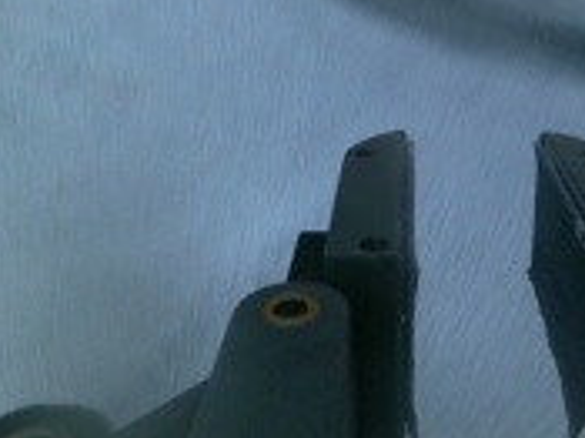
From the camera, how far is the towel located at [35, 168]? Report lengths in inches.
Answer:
10.1 inches
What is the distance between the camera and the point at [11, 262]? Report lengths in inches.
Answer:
9.4 inches
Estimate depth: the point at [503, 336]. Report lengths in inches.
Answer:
7.3 inches
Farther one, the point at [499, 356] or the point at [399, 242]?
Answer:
The point at [499, 356]
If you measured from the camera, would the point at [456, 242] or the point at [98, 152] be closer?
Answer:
The point at [456, 242]
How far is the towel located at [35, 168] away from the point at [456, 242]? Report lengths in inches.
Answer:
5.6 inches
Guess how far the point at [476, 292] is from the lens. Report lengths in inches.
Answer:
7.6 inches
